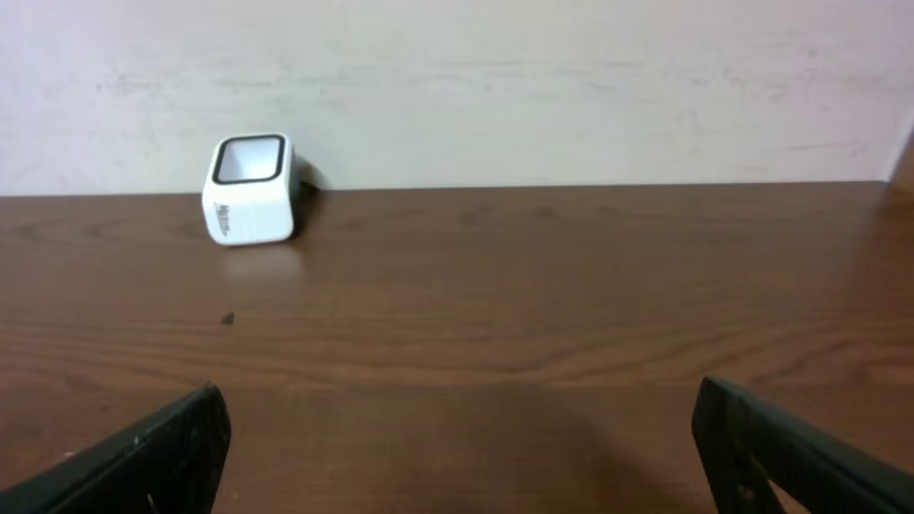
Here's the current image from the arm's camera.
Operator: camera to the scanner distance pls
Give it in cm. No need to be exact.
Robot: 47 cm.
Operator: Left or right of the gripper: the scanner?
Robot: Left.
